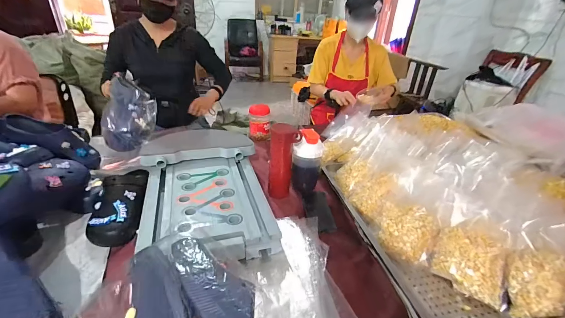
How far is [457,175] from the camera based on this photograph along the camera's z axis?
0.694m

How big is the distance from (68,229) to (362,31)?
1.415 meters

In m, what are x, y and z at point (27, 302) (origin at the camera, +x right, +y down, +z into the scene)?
(-0.414, 0.234, 0.437)

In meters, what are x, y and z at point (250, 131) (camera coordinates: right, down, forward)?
(-0.143, -0.124, 1.199)

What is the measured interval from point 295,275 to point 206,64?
1.230m

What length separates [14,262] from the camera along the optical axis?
47.9 cm

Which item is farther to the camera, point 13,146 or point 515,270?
point 13,146

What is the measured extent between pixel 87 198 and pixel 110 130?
0.300 m

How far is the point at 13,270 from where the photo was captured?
1.523 ft

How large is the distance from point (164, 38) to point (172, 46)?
0.170 feet

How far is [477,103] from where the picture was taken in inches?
92.20

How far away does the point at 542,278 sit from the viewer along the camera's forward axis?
1.689 ft

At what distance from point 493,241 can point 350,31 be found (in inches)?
45.90

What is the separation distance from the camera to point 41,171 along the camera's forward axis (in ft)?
2.138

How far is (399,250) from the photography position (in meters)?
0.628

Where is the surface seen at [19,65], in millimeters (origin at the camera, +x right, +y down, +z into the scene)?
(-1184, -420, 1212)

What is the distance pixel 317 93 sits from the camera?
161.9cm

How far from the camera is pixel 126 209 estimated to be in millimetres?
656

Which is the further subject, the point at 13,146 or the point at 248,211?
the point at 13,146

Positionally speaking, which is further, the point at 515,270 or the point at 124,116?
the point at 124,116

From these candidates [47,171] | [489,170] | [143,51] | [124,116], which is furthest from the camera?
[143,51]

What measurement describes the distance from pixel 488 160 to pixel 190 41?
4.447ft

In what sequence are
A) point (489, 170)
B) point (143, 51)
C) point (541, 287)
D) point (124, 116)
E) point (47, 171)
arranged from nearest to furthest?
1. point (541, 287)
2. point (47, 171)
3. point (489, 170)
4. point (124, 116)
5. point (143, 51)
